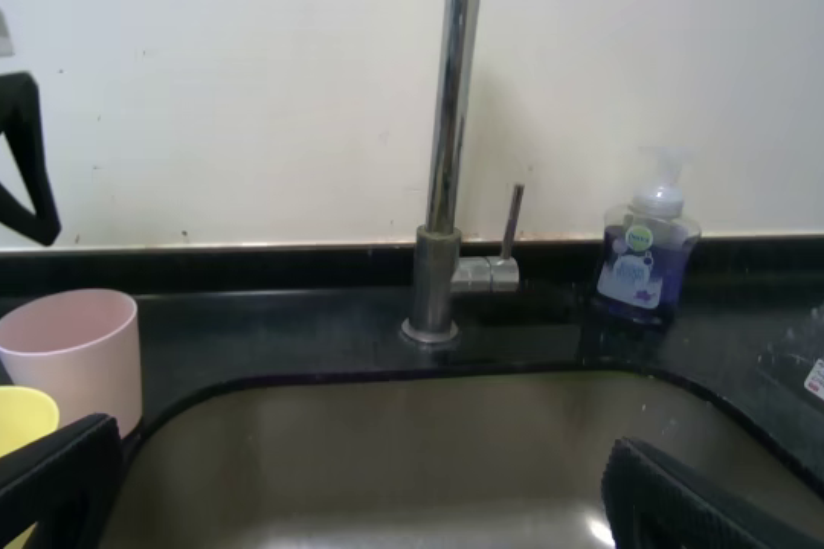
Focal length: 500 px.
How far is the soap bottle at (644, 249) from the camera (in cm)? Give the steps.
Actual size ≈ 16.0 cm
Endpoints: (622, 317), (677, 150)
Size in pixels = √((677 - 622)² + (317 - 150)²) = 176 px
Depth = focal length × actual size / size in pixels = 500 × 16.0 / 176 = 45.5 cm
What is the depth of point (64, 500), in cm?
7.9
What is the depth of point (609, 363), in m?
0.41
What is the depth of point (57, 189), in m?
0.44
